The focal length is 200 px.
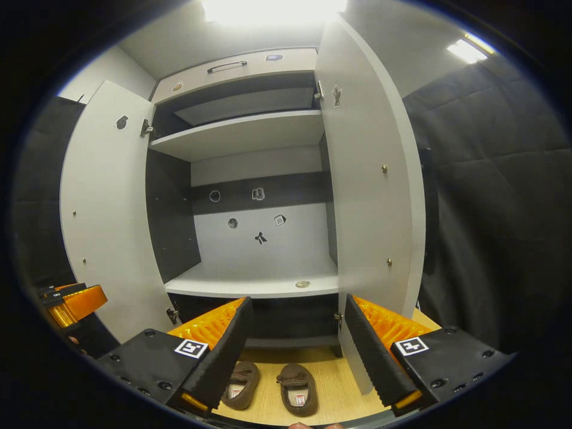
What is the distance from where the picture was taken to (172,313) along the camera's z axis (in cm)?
39.1

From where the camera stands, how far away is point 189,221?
64.7 cm

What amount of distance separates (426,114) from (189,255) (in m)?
1.374

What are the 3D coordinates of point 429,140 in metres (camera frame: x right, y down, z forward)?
(0.765, -0.464, 0.733)

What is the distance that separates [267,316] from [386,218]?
0.549 metres

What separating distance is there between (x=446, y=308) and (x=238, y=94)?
139.3cm

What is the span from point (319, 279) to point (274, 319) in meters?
0.241

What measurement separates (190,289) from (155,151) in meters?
0.448

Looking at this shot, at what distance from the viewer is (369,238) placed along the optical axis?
0.663 ft

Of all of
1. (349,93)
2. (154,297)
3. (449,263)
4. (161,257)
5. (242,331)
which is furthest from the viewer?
(449,263)

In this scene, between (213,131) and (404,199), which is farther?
(213,131)

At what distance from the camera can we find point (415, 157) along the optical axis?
107 millimetres

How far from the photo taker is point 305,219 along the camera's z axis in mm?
662

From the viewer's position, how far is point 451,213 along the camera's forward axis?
66.7cm

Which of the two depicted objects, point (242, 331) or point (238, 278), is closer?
point (242, 331)

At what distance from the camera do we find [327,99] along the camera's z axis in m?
0.297

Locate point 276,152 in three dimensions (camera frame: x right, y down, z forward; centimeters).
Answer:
(-3.5, -25.5, 65.2)

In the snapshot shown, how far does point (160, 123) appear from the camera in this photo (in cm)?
42.0

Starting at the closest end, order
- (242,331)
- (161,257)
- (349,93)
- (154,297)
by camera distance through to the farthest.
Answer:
(242,331)
(349,93)
(154,297)
(161,257)

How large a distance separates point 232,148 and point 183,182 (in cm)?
22.8

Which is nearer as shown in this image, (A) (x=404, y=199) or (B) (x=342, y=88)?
(A) (x=404, y=199)

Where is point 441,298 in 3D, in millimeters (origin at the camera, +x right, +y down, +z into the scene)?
(833, 512, 670)

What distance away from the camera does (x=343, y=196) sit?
0.981 ft
